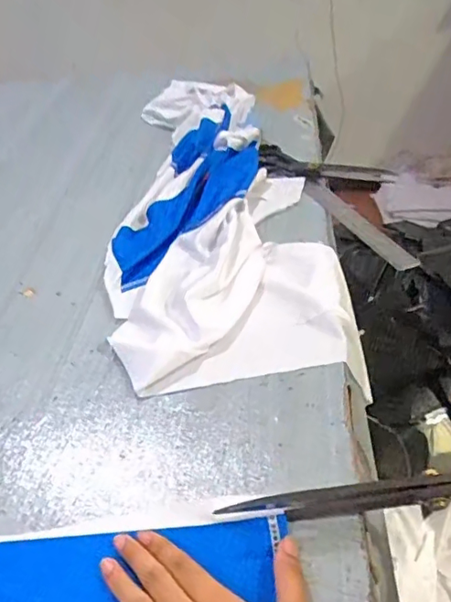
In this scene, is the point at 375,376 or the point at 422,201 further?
the point at 422,201

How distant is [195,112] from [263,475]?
701mm

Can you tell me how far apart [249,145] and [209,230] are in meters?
0.23

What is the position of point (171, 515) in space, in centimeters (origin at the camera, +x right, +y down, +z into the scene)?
(-3.9, 15.5, 38.6)

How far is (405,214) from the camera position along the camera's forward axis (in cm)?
176.1

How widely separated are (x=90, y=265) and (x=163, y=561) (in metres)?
0.39

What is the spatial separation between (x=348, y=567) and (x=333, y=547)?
16mm

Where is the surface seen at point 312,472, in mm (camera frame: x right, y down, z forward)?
(65, 128, 397)

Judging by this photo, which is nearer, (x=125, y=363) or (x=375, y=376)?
(x=125, y=363)

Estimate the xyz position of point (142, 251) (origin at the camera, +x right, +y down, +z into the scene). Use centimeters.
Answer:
(-10.2, -6.1, 66.5)

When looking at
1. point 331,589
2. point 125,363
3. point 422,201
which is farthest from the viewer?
point 422,201

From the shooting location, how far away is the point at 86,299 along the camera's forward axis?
59.8 centimetres

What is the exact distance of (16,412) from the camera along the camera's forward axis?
18.97 inches

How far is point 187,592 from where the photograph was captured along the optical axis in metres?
0.32

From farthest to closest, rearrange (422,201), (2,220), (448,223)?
(422,201) > (448,223) > (2,220)

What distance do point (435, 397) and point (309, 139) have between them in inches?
20.01

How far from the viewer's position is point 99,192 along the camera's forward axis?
31.59 inches

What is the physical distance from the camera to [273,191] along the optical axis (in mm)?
747

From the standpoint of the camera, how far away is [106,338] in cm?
53.2

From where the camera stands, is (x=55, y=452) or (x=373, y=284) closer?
(x=55, y=452)

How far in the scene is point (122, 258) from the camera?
65.7cm

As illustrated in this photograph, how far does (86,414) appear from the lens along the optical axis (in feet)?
1.54

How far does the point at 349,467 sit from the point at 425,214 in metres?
1.50
